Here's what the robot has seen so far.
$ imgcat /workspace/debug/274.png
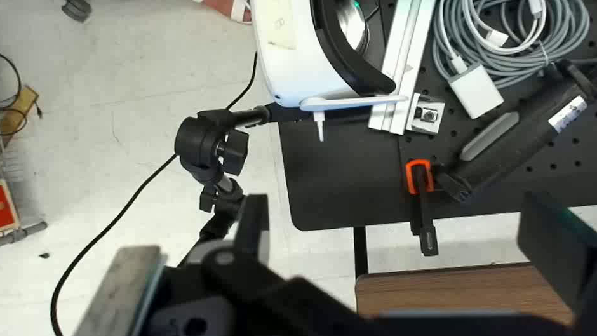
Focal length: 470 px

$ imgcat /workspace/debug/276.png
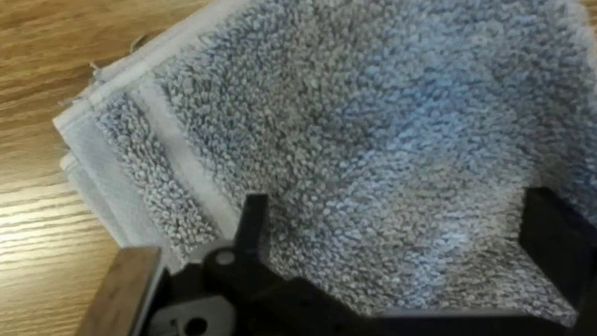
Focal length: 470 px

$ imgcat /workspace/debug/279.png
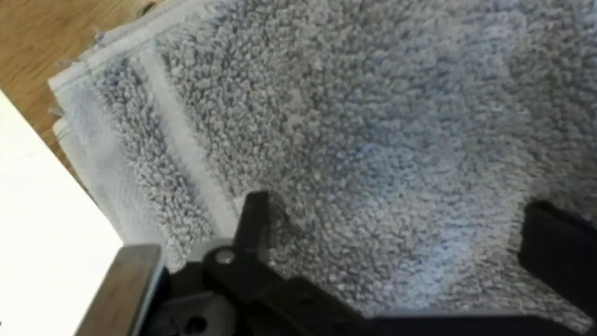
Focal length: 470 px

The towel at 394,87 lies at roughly 15.3 centimeters from the camera.
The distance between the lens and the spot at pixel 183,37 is 16.7 centimeters.
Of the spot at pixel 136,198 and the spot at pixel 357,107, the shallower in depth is the spot at pixel 357,107.
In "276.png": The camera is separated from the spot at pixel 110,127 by 17.2 centimeters.
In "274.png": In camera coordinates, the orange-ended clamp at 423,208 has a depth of 50.3 centimeters.
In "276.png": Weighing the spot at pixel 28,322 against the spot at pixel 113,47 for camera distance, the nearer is the spot at pixel 113,47.
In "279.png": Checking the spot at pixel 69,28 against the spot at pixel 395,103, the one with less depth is the spot at pixel 395,103.
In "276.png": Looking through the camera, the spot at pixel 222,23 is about 15.9 centimeters away.
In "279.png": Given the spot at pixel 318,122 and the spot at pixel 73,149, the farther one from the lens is the spot at pixel 73,149.
